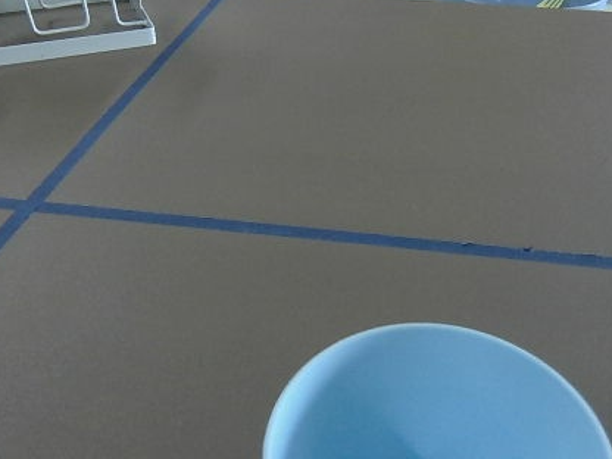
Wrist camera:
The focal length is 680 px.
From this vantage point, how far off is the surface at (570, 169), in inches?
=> 16.1
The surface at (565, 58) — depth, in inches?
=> 21.7
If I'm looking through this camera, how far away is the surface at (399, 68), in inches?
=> 21.0
